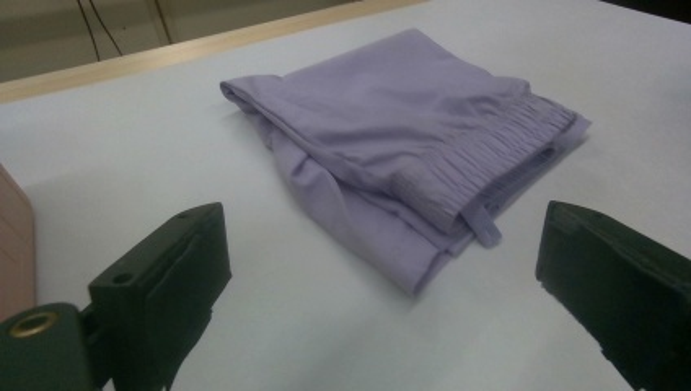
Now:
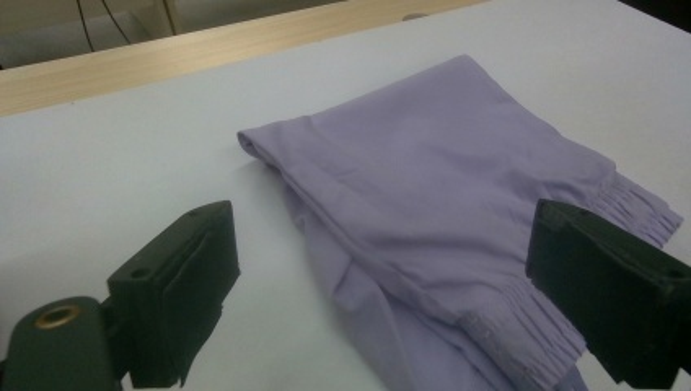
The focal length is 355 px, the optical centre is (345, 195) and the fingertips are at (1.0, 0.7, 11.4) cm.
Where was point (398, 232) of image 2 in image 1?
[342, 131]
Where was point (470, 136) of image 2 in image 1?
[415, 82]
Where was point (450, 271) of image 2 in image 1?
[382, 151]
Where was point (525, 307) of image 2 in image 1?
[438, 164]
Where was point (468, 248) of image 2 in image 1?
[398, 137]
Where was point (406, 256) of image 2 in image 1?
[349, 146]
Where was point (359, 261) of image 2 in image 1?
[313, 156]
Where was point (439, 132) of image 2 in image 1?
[389, 80]
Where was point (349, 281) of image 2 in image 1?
[305, 169]
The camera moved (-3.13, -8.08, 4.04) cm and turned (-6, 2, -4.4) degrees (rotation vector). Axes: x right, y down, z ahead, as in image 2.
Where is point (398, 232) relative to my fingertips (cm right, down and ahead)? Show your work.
Same point in image 1: (342, 131)
Lens distortion: small
With the camera's turn undone = (342, 131) rotated by (6, -2, 4.4) degrees = (336, 91)
Shift in y = 91 - 232 = -141 px
Pixels from centre = 91 - 195 = -104 px
Depth = (focal length * move down - pixels from centre * move ahead) / shift = (355 * (-8.08) - (-104) * 4.04) / (-141) = (-2868.4 - (-420.16)) / (-141) = -2448.24 / (-141) = 17.4 cm
Right of the camera = (x - centre x) * depth / focal length = (398 - 345) * 17.4 / 355 = 2.6 cm
Down from the camera = (y - centre y) * depth / focal length = (232 - 195) * 17.4 / 355 = 1.8 cm
From the fingertips = (right, down, depth) - fingertips = (2.6, 1.8, 17.4) - (1.0, 0.7, 11.4) = (1.6, 1.1, 6.0) cm
Between the fingers? no
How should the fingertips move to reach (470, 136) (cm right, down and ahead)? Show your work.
Same point in image 1: (415, 82)
Lens distortion: small
With the camera's turn undone = (415, 82) rotated by (6, -2, 4.4) degrees = (415, 46)
Shift in y = 46 - 136 = -90 px
Pixels from centre = 46 - 195 = -149 px
Depth = (focal length * move down - pixels from centre * move ahead) / shift = (355 * (-8.08) - (-149) * 4.04) / (-90) = (-2868.4 - (-601.96)) / (-90) = -2266.44 / (-90) = 25.2 cm
Right of the camera = (x - centre x) * depth / focal length = (470 - 345) * 25.2 / 355 = 8.9 cm
Down from the camera = (y - centre y) * depth / focal length = (136 - 195) * 25.2 / 355 = -4.2 cm
From the fingertips = (right, down, depth) - fingertips = (8.9, -4.2, 25.2) - (1.0, 0.7, 11.4) = (7.9, -4.9, 13.8) cm
Between the fingers? no
